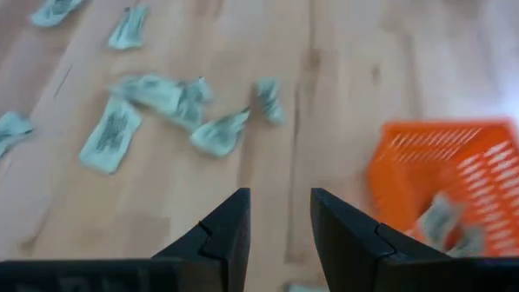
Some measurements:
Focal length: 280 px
Estimate where the pale green packet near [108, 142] is relative to the camera in 3D, returning x, y, z in m with axes x forward, y left, z up. -> 0.223, 0.120, 0.009
